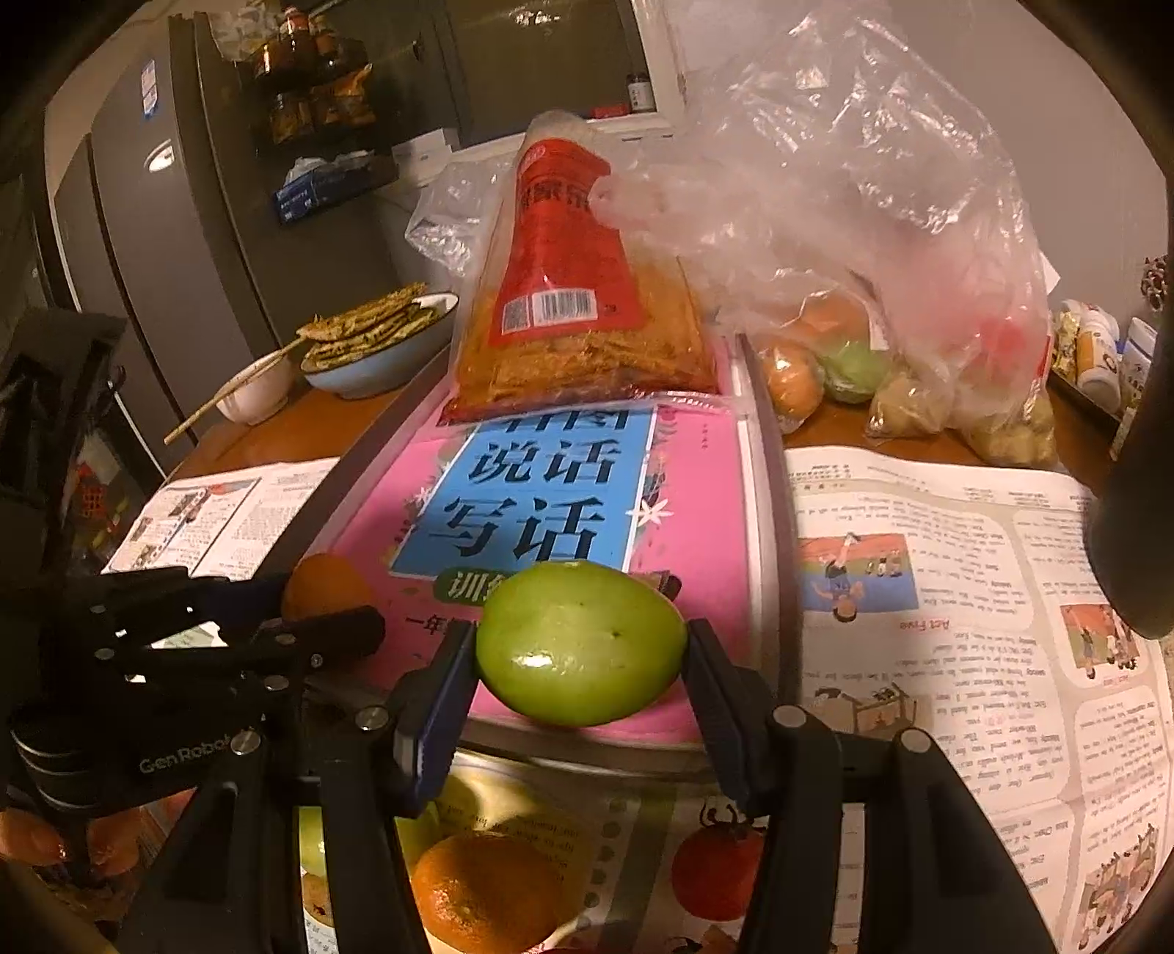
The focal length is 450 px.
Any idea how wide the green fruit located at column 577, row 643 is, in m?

I'd say 0.050 meters.

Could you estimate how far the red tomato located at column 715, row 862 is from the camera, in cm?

Approximately 8.7 centimeters.

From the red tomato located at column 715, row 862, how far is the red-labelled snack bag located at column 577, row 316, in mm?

That's roughly 259 millimeters.

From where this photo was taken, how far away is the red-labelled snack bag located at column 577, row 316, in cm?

It's about 24.3 centimeters away.

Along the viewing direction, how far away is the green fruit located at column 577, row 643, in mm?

The green fruit located at column 577, row 643 sits about 98 millimeters away.

